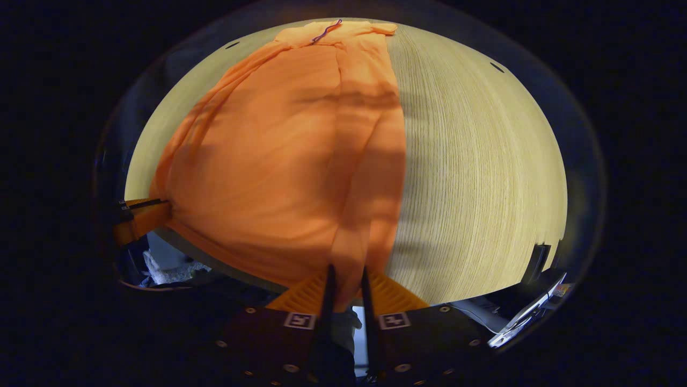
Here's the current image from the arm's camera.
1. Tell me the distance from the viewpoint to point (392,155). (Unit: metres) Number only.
0.136
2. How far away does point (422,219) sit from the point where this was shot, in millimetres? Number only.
134
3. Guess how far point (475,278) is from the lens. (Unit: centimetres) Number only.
12.4
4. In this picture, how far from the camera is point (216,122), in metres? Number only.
0.146
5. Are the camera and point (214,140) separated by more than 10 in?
nope
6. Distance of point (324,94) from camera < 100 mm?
nope
